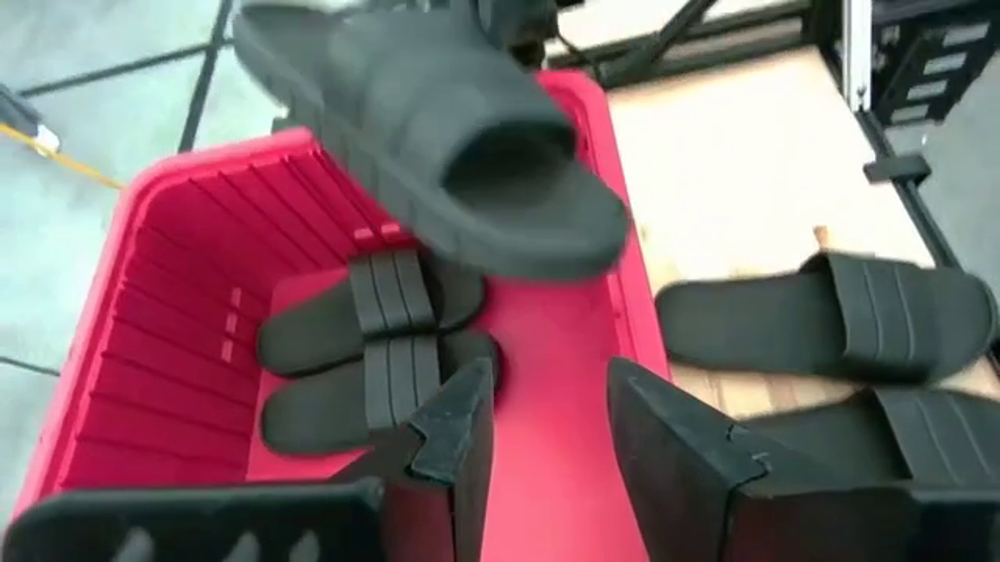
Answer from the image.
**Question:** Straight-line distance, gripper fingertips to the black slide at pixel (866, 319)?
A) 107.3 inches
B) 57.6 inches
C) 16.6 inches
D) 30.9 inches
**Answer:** C

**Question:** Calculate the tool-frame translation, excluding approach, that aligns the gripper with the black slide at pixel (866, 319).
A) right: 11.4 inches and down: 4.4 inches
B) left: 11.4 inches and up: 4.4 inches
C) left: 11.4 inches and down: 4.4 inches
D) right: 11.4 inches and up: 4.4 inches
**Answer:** A

